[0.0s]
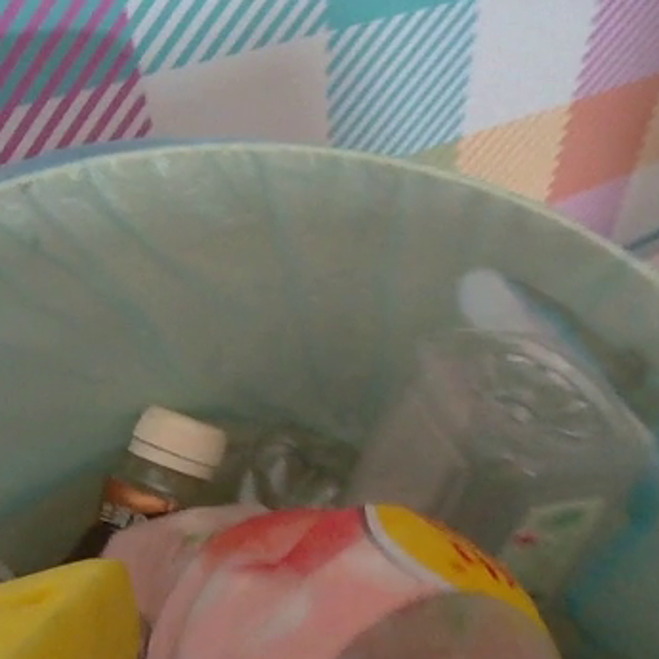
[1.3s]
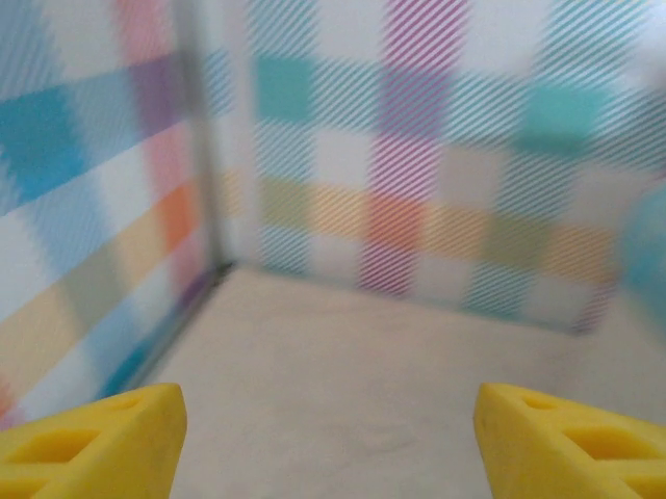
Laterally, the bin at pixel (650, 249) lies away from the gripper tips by 8.9 inches right.
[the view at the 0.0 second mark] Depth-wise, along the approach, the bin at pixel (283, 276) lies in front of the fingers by 5.9 inches.
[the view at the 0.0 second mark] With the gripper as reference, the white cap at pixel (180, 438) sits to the left.
